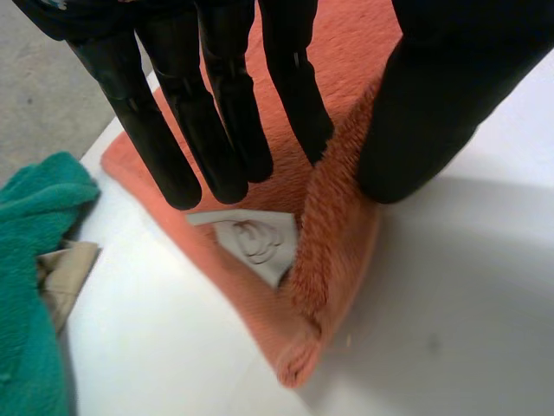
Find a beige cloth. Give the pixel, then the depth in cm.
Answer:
[61,269], 25.0 cm

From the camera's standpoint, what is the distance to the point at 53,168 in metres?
0.342

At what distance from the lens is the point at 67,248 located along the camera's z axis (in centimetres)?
27.8

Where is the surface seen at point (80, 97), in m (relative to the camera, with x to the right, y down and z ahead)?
(-0.312, -0.180, 0.534)

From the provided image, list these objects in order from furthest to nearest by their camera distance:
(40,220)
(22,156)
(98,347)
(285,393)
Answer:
(22,156) → (40,220) → (98,347) → (285,393)

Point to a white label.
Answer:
[251, 238]

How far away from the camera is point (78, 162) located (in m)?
0.357

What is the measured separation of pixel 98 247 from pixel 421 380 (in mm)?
245

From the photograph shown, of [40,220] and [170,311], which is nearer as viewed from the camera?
[170,311]

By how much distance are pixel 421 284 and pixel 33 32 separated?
0.608 m

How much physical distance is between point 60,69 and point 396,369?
604 millimetres

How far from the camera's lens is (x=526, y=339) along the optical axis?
0.359 feet

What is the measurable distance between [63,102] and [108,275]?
418 millimetres

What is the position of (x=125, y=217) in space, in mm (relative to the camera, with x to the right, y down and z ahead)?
(-120, 6, 267)

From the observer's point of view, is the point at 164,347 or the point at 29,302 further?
the point at 29,302

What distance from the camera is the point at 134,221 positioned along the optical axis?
25.3 centimetres

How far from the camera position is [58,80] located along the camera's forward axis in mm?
512

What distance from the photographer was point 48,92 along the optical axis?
1.661 feet

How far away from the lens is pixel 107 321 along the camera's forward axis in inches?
8.10
